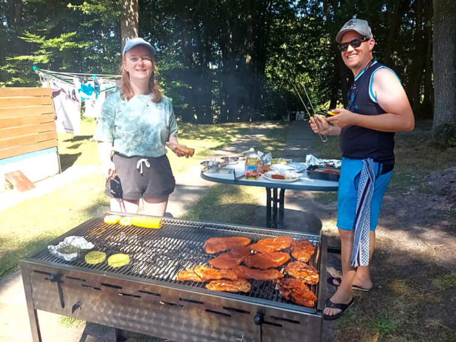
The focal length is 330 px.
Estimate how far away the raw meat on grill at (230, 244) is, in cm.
215.6
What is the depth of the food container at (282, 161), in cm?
391.6
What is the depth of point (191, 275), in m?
1.792
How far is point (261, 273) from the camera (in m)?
1.830
